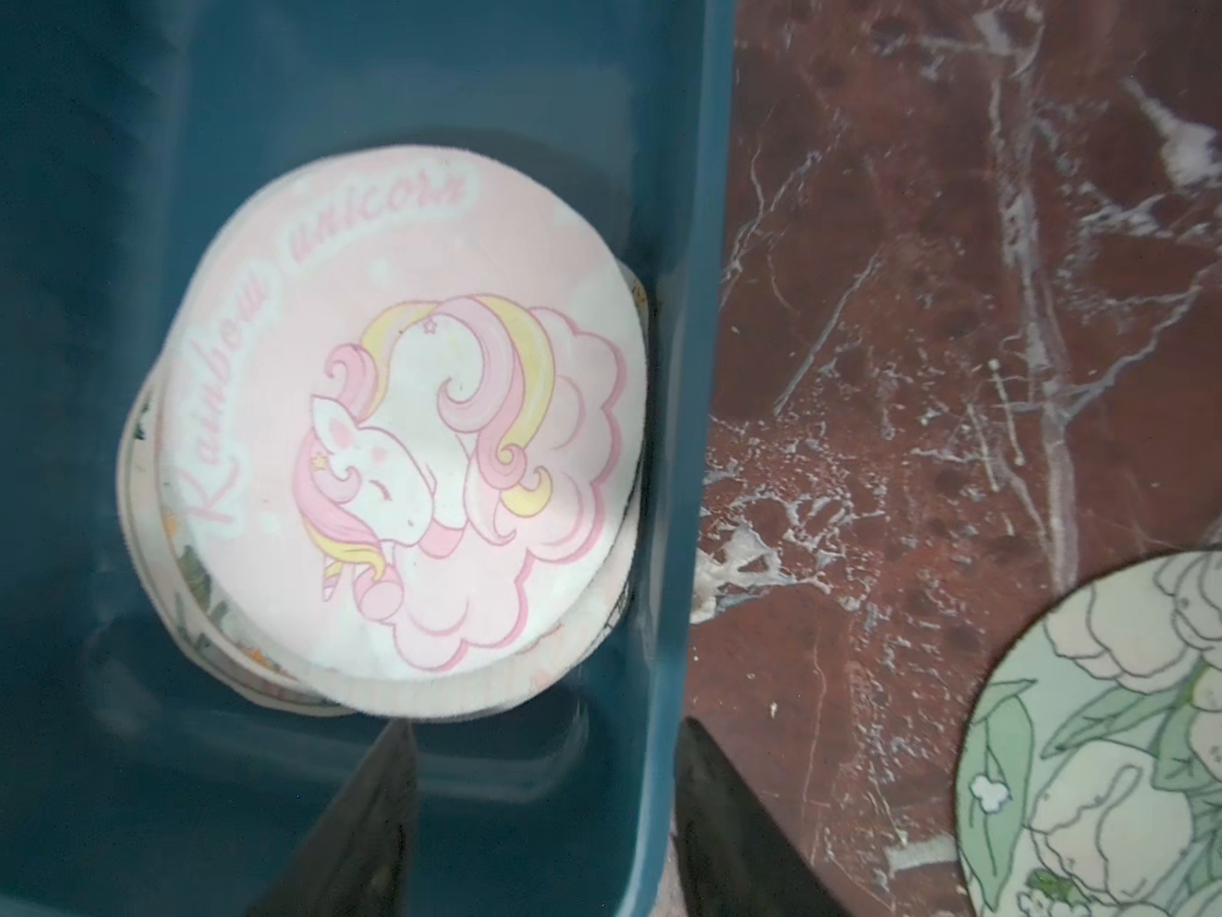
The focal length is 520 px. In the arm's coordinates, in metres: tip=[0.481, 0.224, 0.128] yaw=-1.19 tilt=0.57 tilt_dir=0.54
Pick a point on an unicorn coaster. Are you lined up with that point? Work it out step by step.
Unicorn coaster: pixel (400, 413)
Where the gripper would land: (566, 640)
Gap right in the picture: about -0.059 m
Gap up in the picture: about 0.072 m
Picture right, in the arm's axes = (cos(yaw), sin(yaw)) = (cos(-1.19), sin(-1.19)) = (0.372, -0.928)
Picture up, in the arm's axes = (-sin(yaw), cos(yaw)) = (0.928, 0.372)
Move = gap right * picture right + gap up * picture up = -0.059 * (0.372, -0.928) + 0.072 * (0.928, 0.372) = (0.045, 0.082) m
New position = tip + move = (0.481, 0.224) + (0.045, 0.082) = (0.526, 0.306) m
Length of the move = sqrt(0.045^2 + 0.082^2) = 0.094 m
Lined up (within 0.02 m)? 0.094 >= 0.02, so no
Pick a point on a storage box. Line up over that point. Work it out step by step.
Storage box: pixel (692, 319)
Where the gripper would land: (566, 640)
Gap right in the picture: about 0.034 m
Gap up in the picture: about 0.085 m
Picture right, in the arm's axes = (cos(yaw), sin(yaw)) = (cos(-1.19), sin(-1.19)) = (0.372, -0.928)
Picture up, in the arm's axes = (-sin(yaw), cos(yaw)) = (0.928, 0.372)
Move = gap right * picture right + gap up * picture up = 0.034 * (0.372, -0.928) + 0.085 * (0.928, 0.372) = (0.092, 0.000) m
New position = tip + move = (0.481, 0.224) + (0.092, 0.000) = (0.573, 0.224) m
Length of the move = sqrt(0.092^2 + 0.000^2) = 0.092 m
Already lined up (within 0.02 m)? 0.092 >= 0.02, so no
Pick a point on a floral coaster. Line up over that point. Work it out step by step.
Floral coaster: pixel (1129, 753)
Where the gripper would land: (566, 640)
Gap right in the picture: about 0.191 m
Gap up in the picture: about -0.036 m
Picture right, in the arm's axes = (cos(yaw), sin(yaw)) = (cos(-1.19), sin(-1.19)) = (0.372, -0.928)
Picture up, in the arm's axes = (-sin(yaw), cos(yaw)) = (0.928, 0.372)
Move = gap right * picture right + gap up * picture up = 0.191 * (0.372, -0.928) + (-0.036) * (0.928, 0.372) = (0.038, -0.191) m
New position = tip + move = (0.481, 0.224) + (0.038, -0.191) = (0.519, 0.033) m
Length of the move = sqrt(0.038^2 + (-0.191)^2) = 0.195 m
Already lined up (within 0.02 m)? 0.195 >= 0.02, so no
